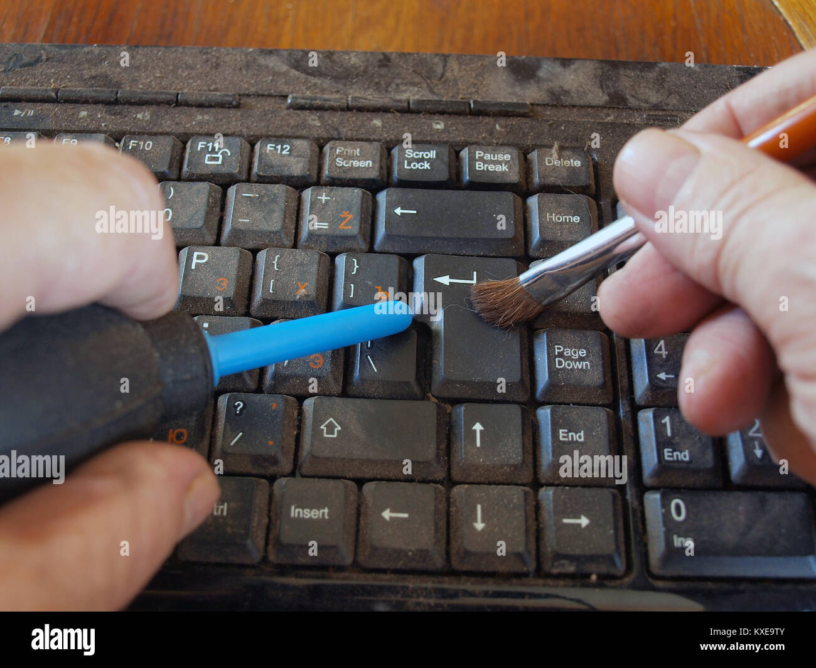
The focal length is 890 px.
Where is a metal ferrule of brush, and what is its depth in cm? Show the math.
Position in the image: (582, 261)
Endpoints: (529, 292), (638, 230)
Apparent size = √((638 - 529)² + (292 - 230)²) = 125 px
True size ≈ 2.9 cm
Distance from the camera = focal length · true size / apparent size = 890 · 2.9 / 125 = 20.6 cm
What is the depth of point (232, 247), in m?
0.21
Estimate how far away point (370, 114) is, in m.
0.23
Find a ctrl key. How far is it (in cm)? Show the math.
Position in the image: (231, 525)
Endpoints: (203, 561), (267, 482)
Apparent size = √((267 - 203)² + (561 - 482)²) = 102 px
True size ≈ 2.1 cm
Distance from the camera = focal length · true size / apparent size = 890 · 2.1 / 102 = 18.3 cm
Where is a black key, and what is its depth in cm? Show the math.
Position in the image: (449, 222)
Endpoints: (375, 219), (522, 225)
Apparent size = √((522 - 375)² + (225 - 219)²) = 147 px
True size ≈ 3.6 cm
Distance from the camera = focal length · true size / apparent size = 890 · 3.6 / 147 = 21.8 cm
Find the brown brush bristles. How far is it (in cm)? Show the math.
Position in the image: (504, 303)
Endpoints: (471, 295), (543, 310)
Apparent size = √((543 - 471)² + (310 - 295)²) = 74 px
True size ≈ 1.7 cm
Distance from the camera = focal length · true size / apparent size = 890 · 1.7 / 74 = 20.4 cm
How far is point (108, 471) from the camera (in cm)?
16.7
